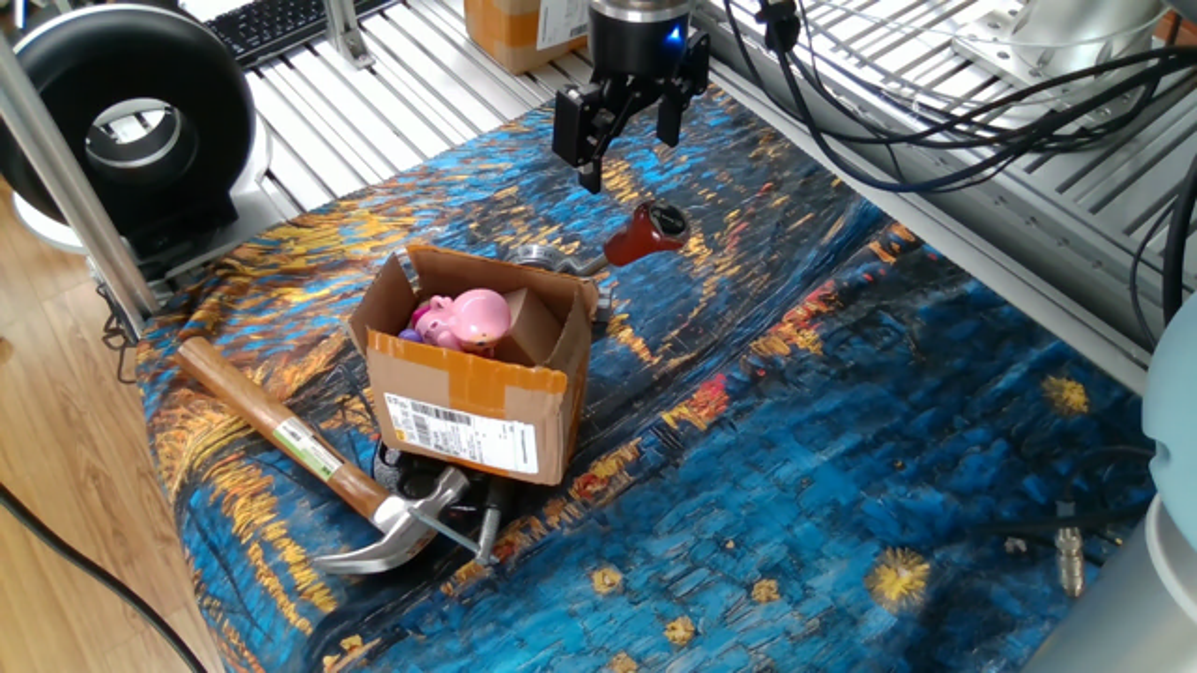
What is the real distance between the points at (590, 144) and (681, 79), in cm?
11.3
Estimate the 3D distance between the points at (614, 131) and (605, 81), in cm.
4.3
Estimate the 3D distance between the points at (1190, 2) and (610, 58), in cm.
36.8
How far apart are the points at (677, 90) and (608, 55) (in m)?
0.090
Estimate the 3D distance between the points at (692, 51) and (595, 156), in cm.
11.8
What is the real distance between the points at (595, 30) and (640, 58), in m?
0.039
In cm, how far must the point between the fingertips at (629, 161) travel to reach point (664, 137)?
4.3
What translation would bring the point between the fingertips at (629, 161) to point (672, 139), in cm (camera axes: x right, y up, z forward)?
3.8, 2.1, 0.9
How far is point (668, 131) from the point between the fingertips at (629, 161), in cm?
4.5
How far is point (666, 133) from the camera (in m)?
0.757
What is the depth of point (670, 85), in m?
0.686
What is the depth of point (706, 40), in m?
0.689
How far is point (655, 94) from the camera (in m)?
0.691
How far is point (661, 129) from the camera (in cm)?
76.0
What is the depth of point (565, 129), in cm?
66.0
